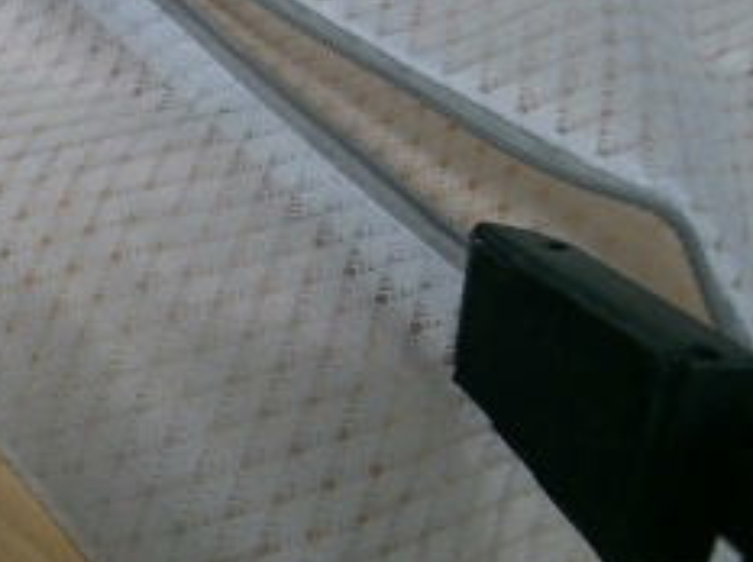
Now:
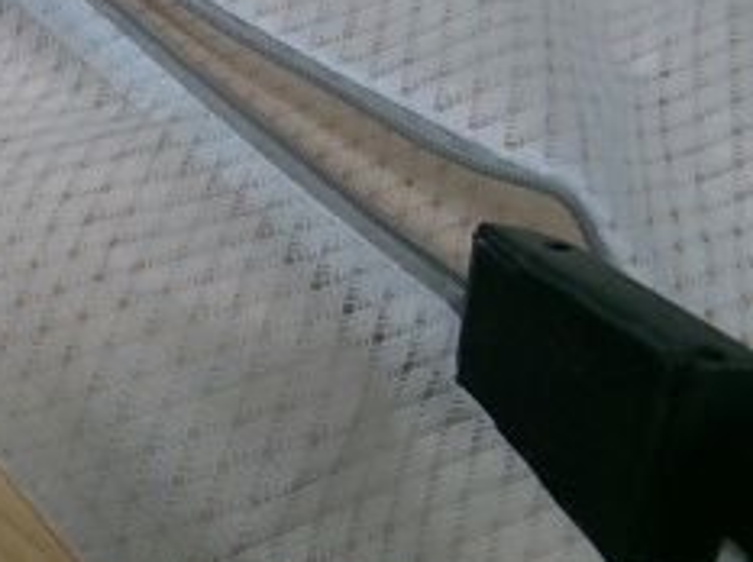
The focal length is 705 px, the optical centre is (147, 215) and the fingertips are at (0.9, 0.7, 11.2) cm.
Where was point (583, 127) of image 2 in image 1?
[683, 134]
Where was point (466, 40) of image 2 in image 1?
[551, 33]
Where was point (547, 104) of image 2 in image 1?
[644, 108]
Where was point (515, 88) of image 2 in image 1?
[608, 89]
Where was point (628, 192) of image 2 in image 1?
[725, 205]
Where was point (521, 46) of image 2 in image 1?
[613, 42]
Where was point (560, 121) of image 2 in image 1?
[659, 126]
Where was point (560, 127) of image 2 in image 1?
[659, 134]
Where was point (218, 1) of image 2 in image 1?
out of view
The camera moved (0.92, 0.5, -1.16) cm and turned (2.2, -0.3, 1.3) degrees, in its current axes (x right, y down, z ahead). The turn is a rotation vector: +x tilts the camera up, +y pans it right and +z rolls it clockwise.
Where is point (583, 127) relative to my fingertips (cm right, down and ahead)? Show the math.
Same point in image 1: (683, 134)
Lens distortion: small
Corrected for the turn = (683, 134) rotated by (-2.2, 0.3, -1.3) degrees = (685, 149)
Shift in x = 685 - 583 = 102 px
Pixels from centre = 685 - 147 = 538 px
Depth = (focal length * move right - pixels from centre * move ahead) / shift = (705 * 0.92 - 538 * (-1.16)) / 102 = (648.6 - (-624.08)) / 102 = 1272.68 / 102 = 12.5 cm
Right of the camera = (x - centre x) * depth / focal length = (583 - 147) * 12.5 / 705 = 7.7 cm
Down from the camera = (y - centre y) * depth / focal length = (127 - 215) * 12.5 / 705 = -1.6 cm
Offset = (right, down, depth) - fingertips = (7.7, -1.6, 12.5) - (0.9, 0.7, 11.2) = (6.8, -2.3, 1.3) cm
Would closing now pinch that exact spot? no
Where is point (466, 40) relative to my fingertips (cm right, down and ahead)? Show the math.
Same point in image 1: (551, 33)
Lens distortion: small
Corrected for the turn = (551, 33) rotated by (-2.2, 0.3, -1.3) degrees = (548, 52)
Shift in x = 548 - 466 = 82 px
Pixels from centre = 548 - 147 = 401 px
Depth = (focal length * move right - pixels from centre * move ahead) / shift = (705 * 0.92 - 401 * (-1.16)) / 82 = (648.6 - (-465.16)) / 82 = 1113.76 / 82 = 13.6 cm
Right of the camera = (x - centre x) * depth / focal length = (466 - 147) * 13.6 / 705 = 6.2 cm
Down from the camera = (y - centre y) * depth / focal length = (40 - 215) * 13.6 / 705 = -3.4 cm
Offset = (right, down, depth) - fingertips = (6.2, -3.4, 13.6) - (0.9, 0.7, 11.2) = (5.3, -4.1, 2.4) cm
Would closing now pinch that exact spot? no
